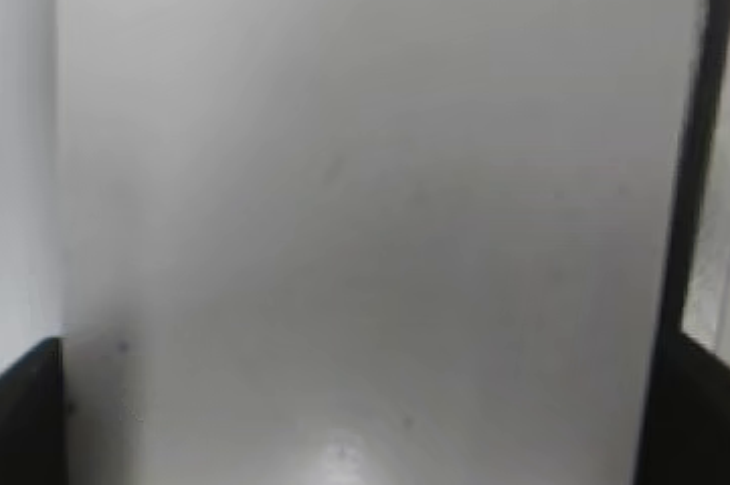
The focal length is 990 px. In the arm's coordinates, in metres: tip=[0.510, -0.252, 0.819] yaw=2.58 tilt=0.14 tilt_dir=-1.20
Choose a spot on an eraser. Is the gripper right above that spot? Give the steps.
Eraser: pixel (360, 267)
Spot straight below the gripper: (355, 397)
Gap right in the picture ≈ 0.002 m
Gap up in the picture ≈ 0.023 m
Picture right, in the arm's axes = (cos(yaw), sin(yaw)) = (cos(2.58), sin(2.58)) = (-0.846, 0.533)
Picture up, in the arm's axes = (-sin(yaw), cos(yaw)) = (-0.533, -0.846)
Move = gap right * picture right + gap up * picture up = 0.002 * (-0.846, 0.533) + 0.023 * (-0.533, -0.846) = (-0.014, -0.018) m
New position = tip + move = (0.510, -0.252) + (-0.014, -0.018) = (0.496, -0.270) m
Distance to move = sqrt((-0.014)^2 + (-0.018)^2) = 0.023 m
Lined up (within 0.02 m)? 0.023 >= 0.02, so no
